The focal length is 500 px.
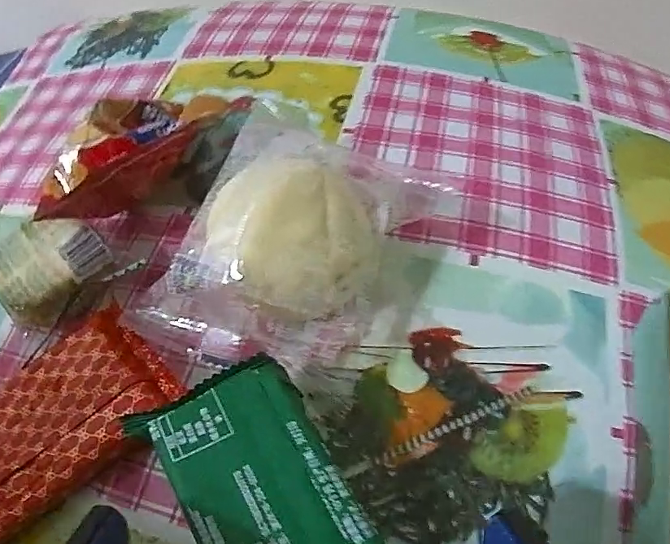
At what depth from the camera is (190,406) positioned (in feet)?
0.429

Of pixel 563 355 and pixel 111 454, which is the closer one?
pixel 111 454

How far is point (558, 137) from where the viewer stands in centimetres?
23.1

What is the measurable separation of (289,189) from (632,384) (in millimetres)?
137

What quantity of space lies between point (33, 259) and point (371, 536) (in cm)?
16.6

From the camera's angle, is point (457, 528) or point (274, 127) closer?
point (457, 528)

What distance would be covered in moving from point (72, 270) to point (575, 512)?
196 mm

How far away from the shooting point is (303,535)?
0.106 meters

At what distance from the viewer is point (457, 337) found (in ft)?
0.558

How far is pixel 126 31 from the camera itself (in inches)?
12.65

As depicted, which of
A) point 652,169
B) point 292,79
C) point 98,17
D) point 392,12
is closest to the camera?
point 652,169

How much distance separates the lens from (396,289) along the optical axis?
0.184 metres

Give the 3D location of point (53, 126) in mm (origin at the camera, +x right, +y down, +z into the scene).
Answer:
(-173, -101, 273)

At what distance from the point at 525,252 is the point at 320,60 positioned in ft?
0.533

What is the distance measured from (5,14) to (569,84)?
1.647 ft

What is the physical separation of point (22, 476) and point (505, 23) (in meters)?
0.366

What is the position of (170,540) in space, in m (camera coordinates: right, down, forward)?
(-0.050, 0.079, 0.129)

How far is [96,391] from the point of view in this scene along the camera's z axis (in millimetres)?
148

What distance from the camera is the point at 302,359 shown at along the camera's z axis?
16.6cm

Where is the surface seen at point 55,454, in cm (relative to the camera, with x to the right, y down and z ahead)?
(-9.0, 5.5, 13.4)

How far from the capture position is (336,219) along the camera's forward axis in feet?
0.527

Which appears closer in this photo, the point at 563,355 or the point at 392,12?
the point at 563,355

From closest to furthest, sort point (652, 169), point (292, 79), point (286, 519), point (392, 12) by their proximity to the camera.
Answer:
point (286, 519)
point (652, 169)
point (292, 79)
point (392, 12)
